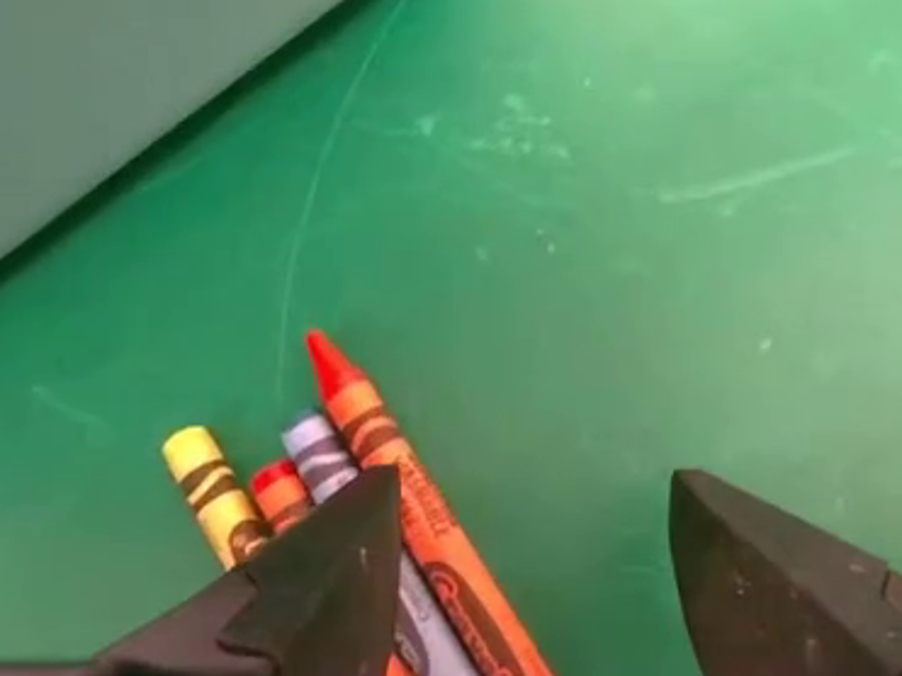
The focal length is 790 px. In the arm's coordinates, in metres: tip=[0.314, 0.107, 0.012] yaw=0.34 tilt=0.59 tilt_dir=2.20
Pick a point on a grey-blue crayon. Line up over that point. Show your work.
Grey-blue crayon: at (429, 645)
Where the gripper would land: (549, 506)
Error right in the image ≈ -0.019 m
Error up in the image ≈ -0.021 m
Image right, in the arm's axes = (cos(yaw), sin(yaw)) = (cos(0.34), sin(0.34)) = (0.943, 0.333)
Image up, in the arm's axes = (-sin(yaw), cos(yaw)) = (-0.333, 0.943)
Move = error right · image right + error up · image up = -0.019 · (0.943, 0.333) + (-0.021) · (-0.333, 0.943) = (-0.011, -0.026) m
Target = tip + move = (0.314, 0.107) + (-0.011, -0.026) = (0.303, 0.081) m
Length of the move = √((-0.011)² + (-0.026)²) = 0.028 m
Lined up already (within 0.02 m)? 0.028 ≥ 0.02, so no
